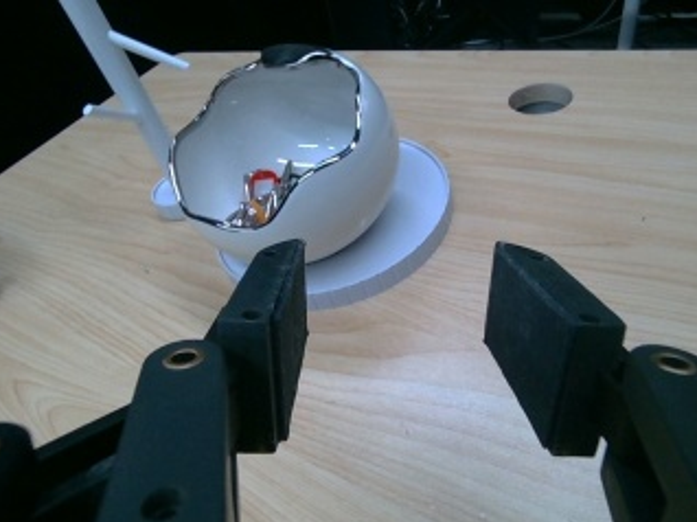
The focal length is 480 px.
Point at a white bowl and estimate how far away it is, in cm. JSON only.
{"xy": [292, 119], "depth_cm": 32.4}
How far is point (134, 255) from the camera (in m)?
0.37
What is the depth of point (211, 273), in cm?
33.5
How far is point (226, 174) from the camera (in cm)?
32.5
